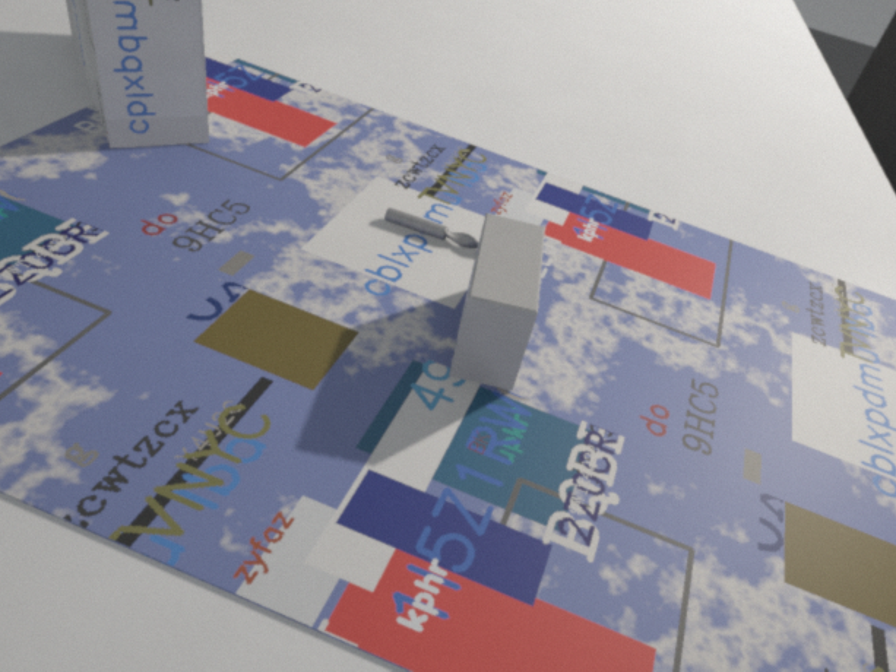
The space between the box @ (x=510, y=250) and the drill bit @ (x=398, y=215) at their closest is 2.3 cm.
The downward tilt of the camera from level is 42°.
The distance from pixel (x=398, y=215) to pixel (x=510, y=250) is 8.2 cm.
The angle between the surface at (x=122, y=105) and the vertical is 0°.
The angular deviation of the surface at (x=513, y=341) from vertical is 0°.
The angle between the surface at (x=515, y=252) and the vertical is 90°.
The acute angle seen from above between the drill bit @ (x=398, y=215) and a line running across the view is 18°.
